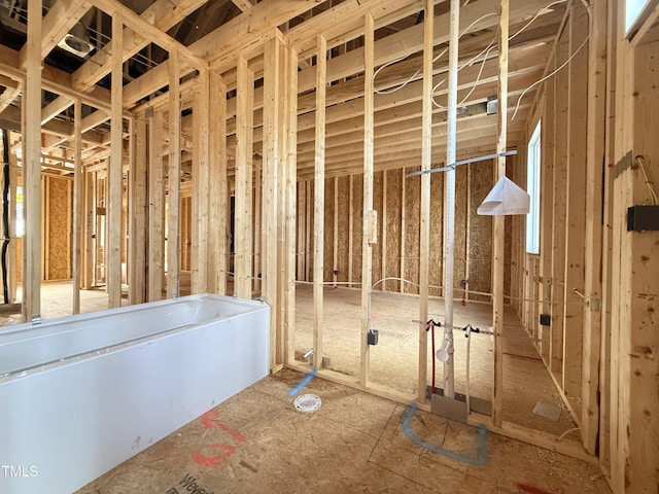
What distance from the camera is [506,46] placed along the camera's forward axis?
1.59 m

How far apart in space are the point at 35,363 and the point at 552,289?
153 inches

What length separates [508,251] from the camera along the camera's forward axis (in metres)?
5.38

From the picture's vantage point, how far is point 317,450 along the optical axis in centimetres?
153

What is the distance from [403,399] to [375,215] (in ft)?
4.52

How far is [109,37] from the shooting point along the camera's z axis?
3.36 m

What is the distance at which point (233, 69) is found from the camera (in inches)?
117

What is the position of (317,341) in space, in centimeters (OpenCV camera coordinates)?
(-11, 84, 242)

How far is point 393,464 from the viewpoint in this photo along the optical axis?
4.73 feet

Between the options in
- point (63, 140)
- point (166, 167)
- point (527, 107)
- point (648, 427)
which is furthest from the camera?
point (166, 167)

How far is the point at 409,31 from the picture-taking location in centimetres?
256

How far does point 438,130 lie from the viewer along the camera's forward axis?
4297 mm

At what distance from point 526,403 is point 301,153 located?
5461 mm

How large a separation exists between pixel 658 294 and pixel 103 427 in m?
2.59

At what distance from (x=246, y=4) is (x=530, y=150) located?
3.89 m

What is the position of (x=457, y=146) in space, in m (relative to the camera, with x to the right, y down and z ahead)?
(2.45, -1.92, 5.20)

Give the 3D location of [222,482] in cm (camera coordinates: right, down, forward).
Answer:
(-51, 114, 131)

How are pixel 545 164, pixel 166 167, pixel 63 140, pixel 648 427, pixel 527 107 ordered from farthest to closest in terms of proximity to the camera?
pixel 166 167 → pixel 63 140 → pixel 527 107 → pixel 545 164 → pixel 648 427

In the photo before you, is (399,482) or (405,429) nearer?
(399,482)

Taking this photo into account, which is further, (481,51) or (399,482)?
(481,51)

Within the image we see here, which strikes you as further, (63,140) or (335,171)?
(335,171)

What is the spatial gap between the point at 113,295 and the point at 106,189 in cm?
612

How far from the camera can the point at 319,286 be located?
2.39m
